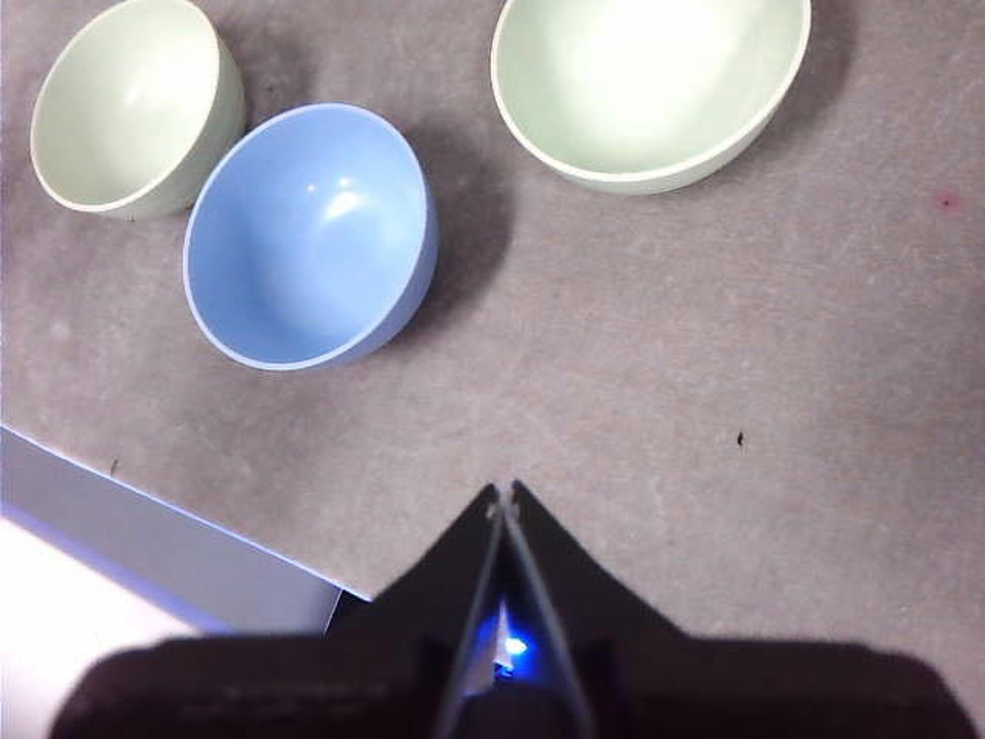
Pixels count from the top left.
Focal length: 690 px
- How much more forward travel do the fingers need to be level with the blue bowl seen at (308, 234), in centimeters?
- 28.1 cm
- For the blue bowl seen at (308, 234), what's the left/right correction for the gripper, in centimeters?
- left 11.1 cm
